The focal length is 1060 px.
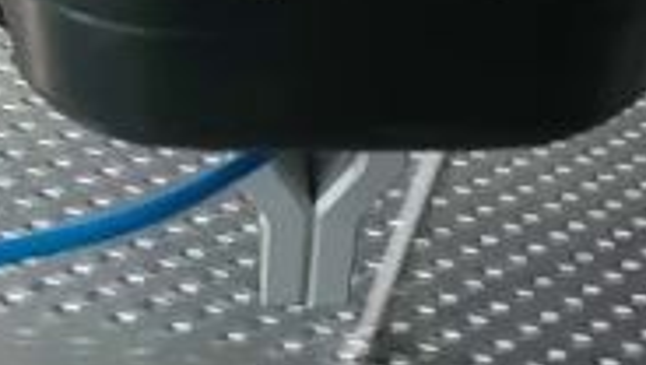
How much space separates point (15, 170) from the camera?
0.419 meters

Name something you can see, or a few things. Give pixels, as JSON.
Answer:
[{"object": "thin post", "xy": [384, 268]}]

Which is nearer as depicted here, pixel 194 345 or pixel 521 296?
pixel 194 345

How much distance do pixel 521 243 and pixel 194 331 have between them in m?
0.153

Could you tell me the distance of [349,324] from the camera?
39.3 cm

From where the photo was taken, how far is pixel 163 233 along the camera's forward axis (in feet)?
1.350

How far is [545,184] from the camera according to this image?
0.491 m

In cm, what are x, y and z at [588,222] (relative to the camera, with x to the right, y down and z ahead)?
(11.4, 1.8, 47.4)

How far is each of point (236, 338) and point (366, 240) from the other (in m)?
0.082

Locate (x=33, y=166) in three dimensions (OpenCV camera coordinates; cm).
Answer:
(-11.7, -0.7, 42.3)

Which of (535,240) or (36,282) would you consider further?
(535,240)

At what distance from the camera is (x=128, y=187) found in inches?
16.76

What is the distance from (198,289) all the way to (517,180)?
170 millimetres

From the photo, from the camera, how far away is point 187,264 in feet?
1.306

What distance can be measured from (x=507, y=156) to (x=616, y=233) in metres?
0.061

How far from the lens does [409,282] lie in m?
0.417

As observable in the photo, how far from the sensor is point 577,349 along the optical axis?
1.353 feet
